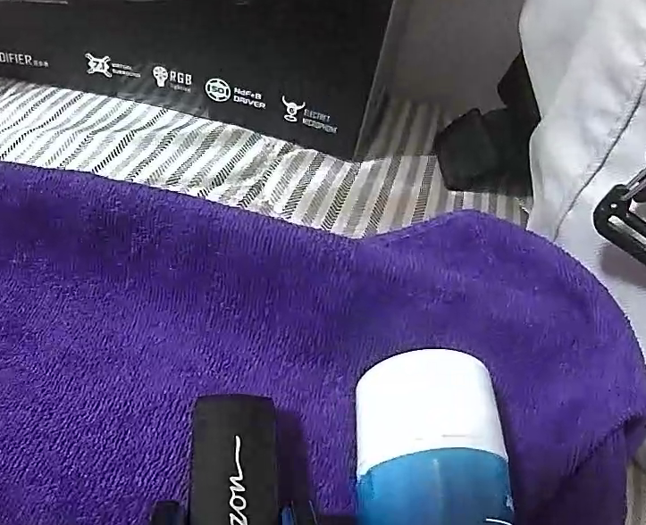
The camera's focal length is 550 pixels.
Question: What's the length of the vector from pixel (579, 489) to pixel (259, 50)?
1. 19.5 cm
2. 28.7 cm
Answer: 1.

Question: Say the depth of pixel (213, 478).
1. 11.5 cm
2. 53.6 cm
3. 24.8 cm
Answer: 1.

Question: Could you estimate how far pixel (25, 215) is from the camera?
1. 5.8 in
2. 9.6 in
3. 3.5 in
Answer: 1.

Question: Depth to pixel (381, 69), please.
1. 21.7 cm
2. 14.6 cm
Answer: 1.

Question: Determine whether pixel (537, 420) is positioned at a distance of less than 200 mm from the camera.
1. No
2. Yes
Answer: 2.

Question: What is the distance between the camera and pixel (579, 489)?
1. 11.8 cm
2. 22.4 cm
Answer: 1.

